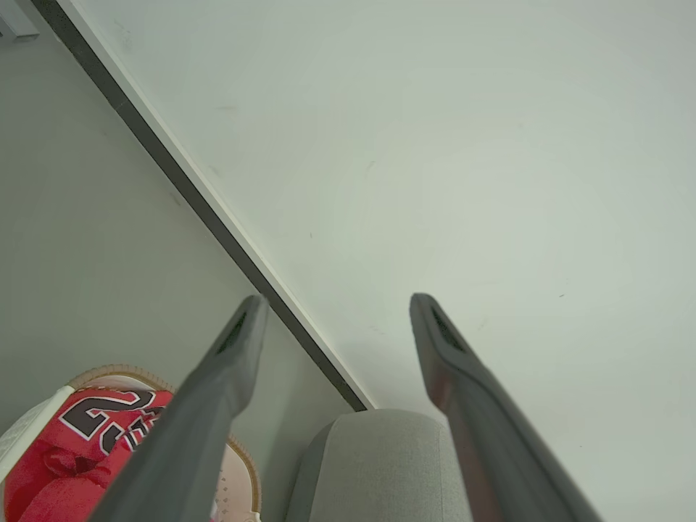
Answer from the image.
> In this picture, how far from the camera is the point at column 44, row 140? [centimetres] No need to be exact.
The point at column 44, row 140 has a depth from the camera of 51 centimetres.
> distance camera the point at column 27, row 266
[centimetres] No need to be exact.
In camera coordinates, the point at column 27, row 266 has a depth of 43 centimetres.
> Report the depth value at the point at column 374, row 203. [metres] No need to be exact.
Relative to the camera, the point at column 374, row 203 sits at a depth of 0.68 metres.
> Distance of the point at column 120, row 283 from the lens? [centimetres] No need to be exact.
The point at column 120, row 283 is at a depth of 54 centimetres.
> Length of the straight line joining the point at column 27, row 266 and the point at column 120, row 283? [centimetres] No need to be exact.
The Euclidean distance from the point at column 27, row 266 to the point at column 120, row 283 measures 13 centimetres.
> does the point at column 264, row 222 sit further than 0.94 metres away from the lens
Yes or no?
No.
